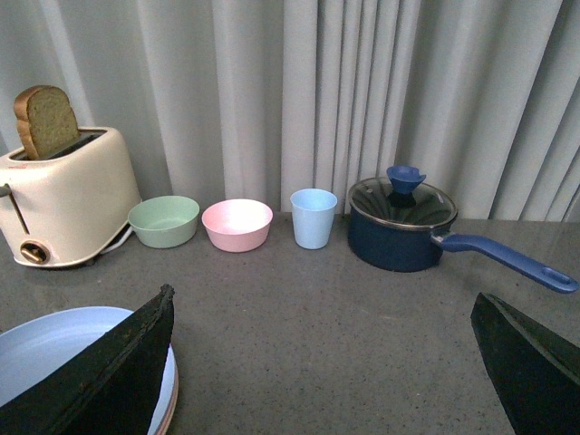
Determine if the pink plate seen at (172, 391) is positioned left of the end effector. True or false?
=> True.
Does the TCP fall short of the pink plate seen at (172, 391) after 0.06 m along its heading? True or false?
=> True.
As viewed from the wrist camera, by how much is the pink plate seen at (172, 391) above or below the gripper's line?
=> Down 0.228 m.
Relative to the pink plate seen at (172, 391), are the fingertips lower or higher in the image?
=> Higher.
